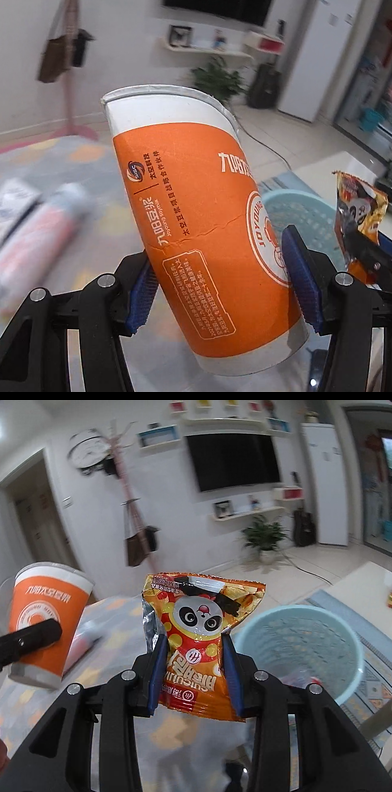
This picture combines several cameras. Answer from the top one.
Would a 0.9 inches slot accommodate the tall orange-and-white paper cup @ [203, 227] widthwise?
No
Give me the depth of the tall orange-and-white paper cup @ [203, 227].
Approximately 8.8 centimeters.
